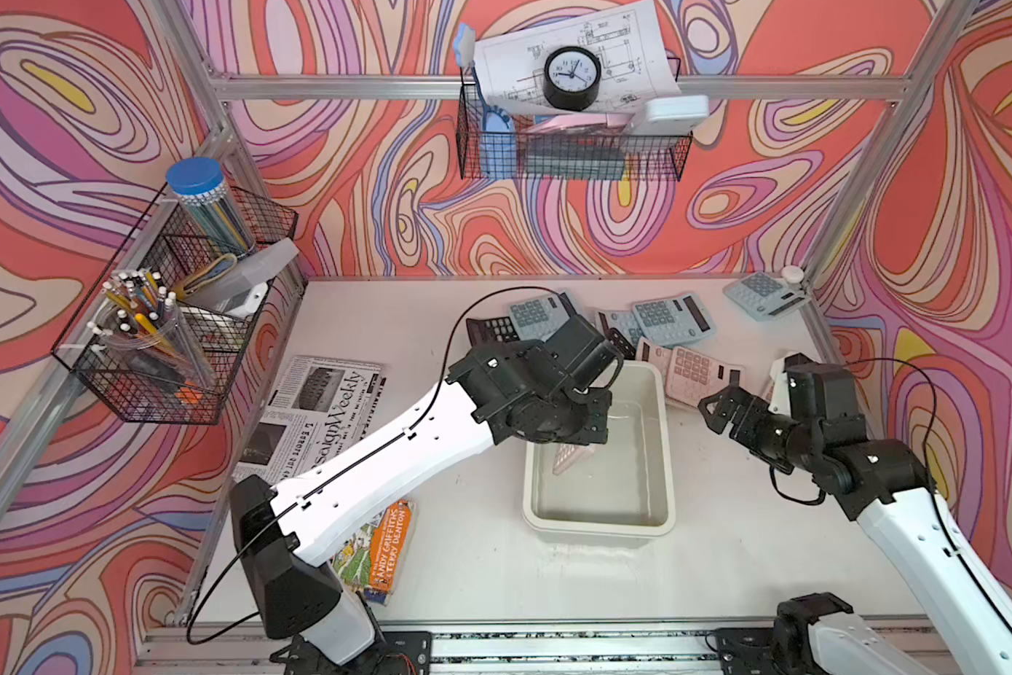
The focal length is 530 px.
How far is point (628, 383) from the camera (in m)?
0.906
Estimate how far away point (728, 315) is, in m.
1.164
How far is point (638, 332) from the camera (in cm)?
110.4
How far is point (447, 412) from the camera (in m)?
0.461
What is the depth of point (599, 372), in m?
0.542
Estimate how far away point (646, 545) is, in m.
0.838
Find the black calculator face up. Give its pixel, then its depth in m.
(489, 332), 1.099 m
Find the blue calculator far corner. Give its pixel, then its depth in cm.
(762, 296), 116.7 cm
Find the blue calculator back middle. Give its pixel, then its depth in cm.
(676, 321), 111.0 cm
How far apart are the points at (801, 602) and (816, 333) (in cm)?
64.1
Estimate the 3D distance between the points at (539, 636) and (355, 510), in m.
0.498
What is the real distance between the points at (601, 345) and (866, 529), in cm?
31.0
